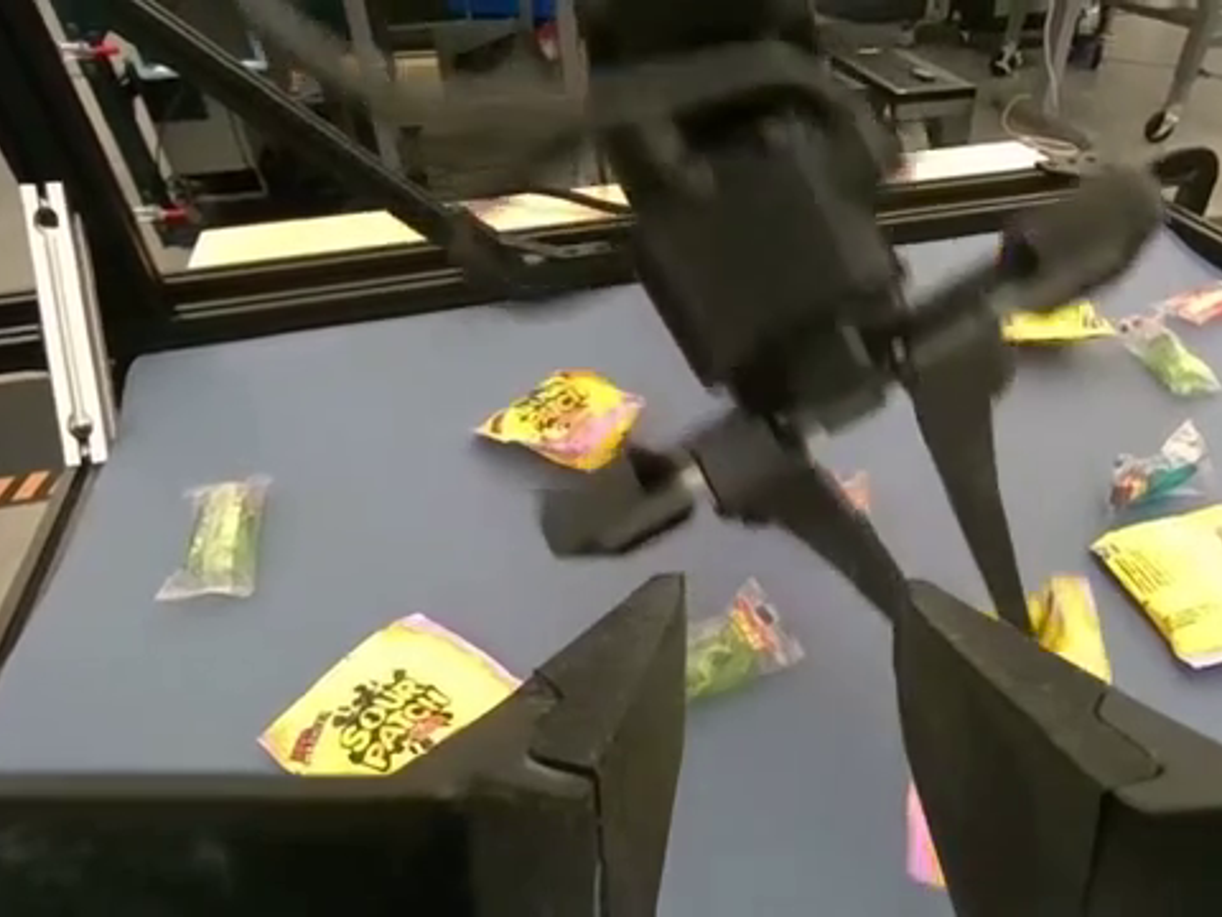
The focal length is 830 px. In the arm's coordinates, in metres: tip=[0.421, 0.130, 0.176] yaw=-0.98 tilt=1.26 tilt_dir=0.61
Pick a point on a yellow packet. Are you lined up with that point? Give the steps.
Yellow packet: at (574, 416)
Where the gripper would land if lowered vertically: below the picture
Offset right in the picture ≈ -0.097 m
Offset up in the picture ≈ 0.275 m
Picture right, in the arm's axes = (cos(yaw), sin(yaw)) = (cos(-0.98), sin(-0.98)) = (0.557, -0.830)
Picture up, in the arm's axes = (-sin(yaw), cos(yaw)) = (0.830, 0.557)
Move = offset right × picture right + offset up × picture up = -0.097 × (0.557, -0.830) + 0.275 × (0.830, 0.557) = (0.174, 0.234) m
New position = tip + move = (0.421, 0.130) + (0.174, 0.234) = (0.595, 0.364) m
Length of the move = √(0.174² + 0.234²) = 0.292 m
Lined up (within 0.02 m)? 0.292 ≥ 0.02, so no
